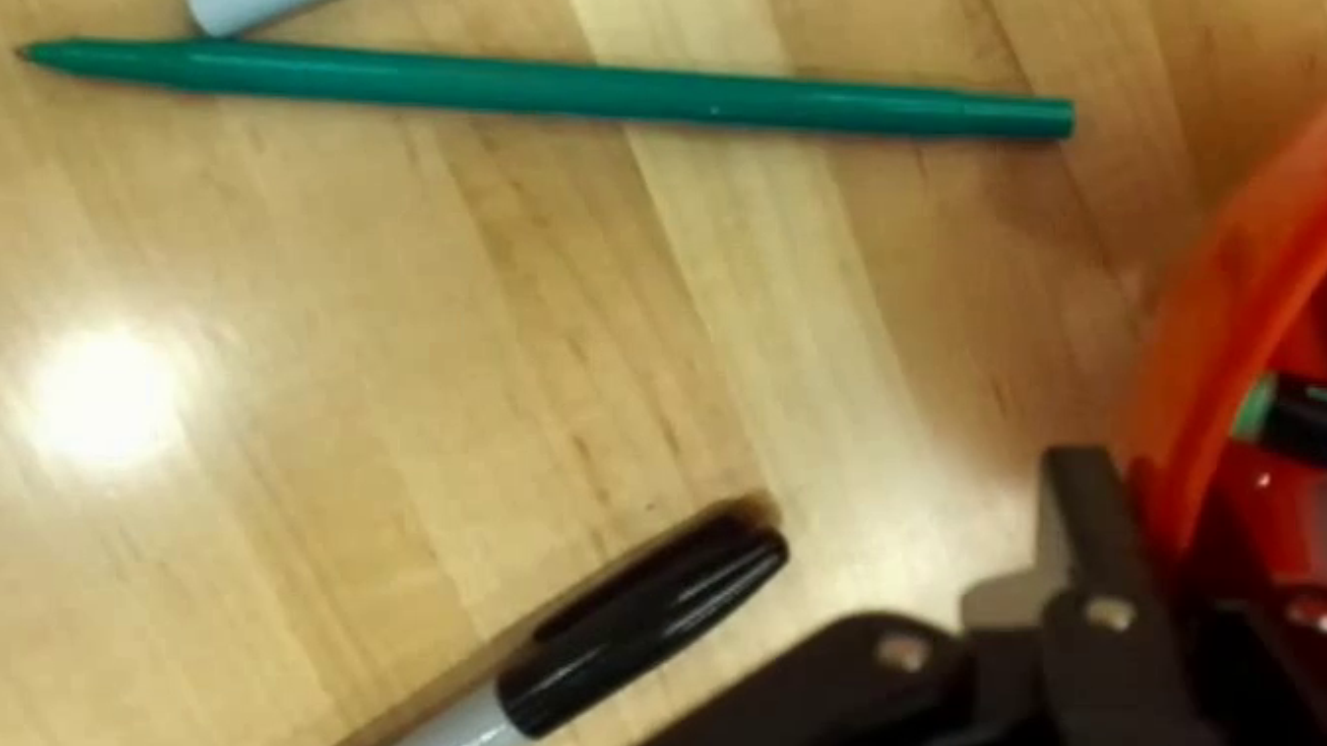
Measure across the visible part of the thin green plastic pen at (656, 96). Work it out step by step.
Physical span ~ 14.9 cm
Edges: (20, 53), (1071, 125)
Span in the image = sqrt((1071 - 20)**2 + (125 - 53)**2) = 1053 px
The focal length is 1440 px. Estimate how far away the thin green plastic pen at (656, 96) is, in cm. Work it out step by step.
Depth = focal length * physical span / span in the image = 1440 * 14.9 / 1053 = 20.4 cm
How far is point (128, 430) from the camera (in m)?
0.222
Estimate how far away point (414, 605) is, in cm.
23.5
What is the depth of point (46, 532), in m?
0.225
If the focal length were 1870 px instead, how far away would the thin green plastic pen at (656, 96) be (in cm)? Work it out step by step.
Depth = focal length * physical span / span in the image = 1870 * 14.9 / 1053 = 26.5 cm
